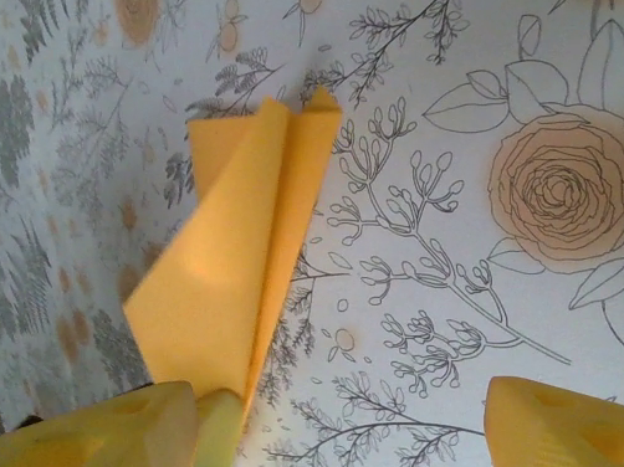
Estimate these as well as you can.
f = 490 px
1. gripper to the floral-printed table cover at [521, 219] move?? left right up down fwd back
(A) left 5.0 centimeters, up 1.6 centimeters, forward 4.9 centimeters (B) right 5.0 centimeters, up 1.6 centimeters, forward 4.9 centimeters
B
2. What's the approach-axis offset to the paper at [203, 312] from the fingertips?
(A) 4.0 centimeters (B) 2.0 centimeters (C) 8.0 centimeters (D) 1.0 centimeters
C
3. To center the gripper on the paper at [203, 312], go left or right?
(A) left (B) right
A
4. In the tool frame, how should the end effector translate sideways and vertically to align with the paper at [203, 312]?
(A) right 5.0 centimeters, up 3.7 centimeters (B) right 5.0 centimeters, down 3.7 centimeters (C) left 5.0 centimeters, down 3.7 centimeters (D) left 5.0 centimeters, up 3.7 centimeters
C
